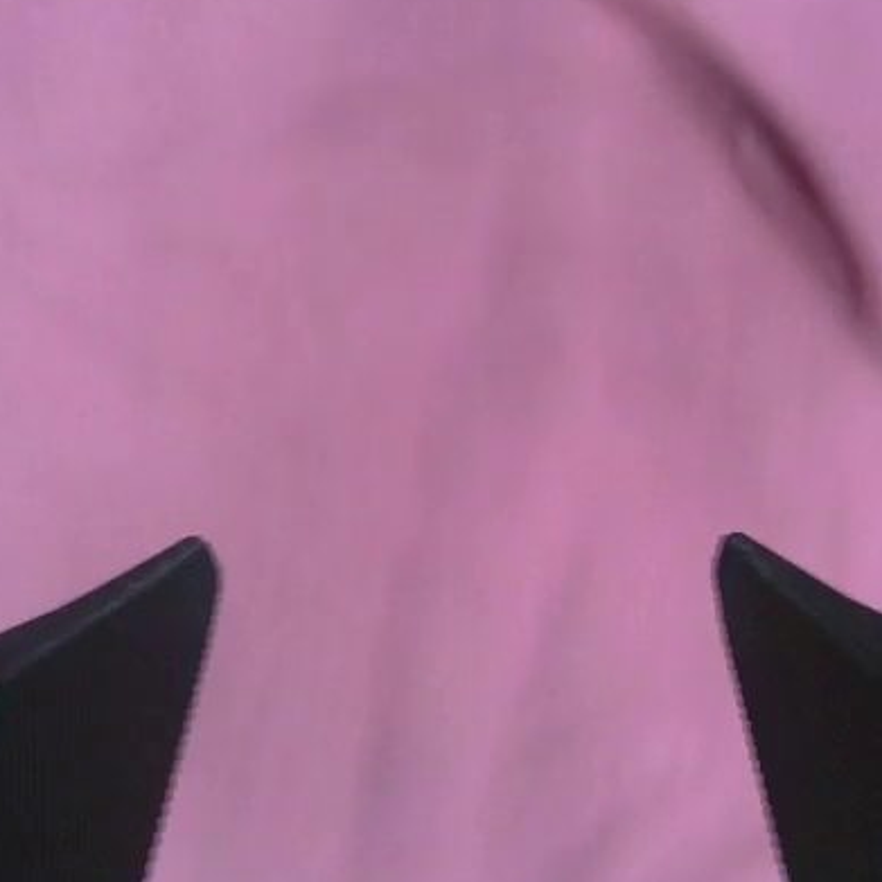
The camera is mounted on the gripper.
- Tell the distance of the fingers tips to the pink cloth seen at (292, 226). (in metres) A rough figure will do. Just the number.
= 0.12
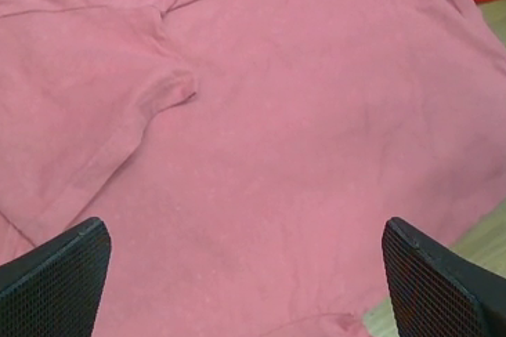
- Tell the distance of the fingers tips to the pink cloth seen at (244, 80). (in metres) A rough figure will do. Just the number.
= 0.35
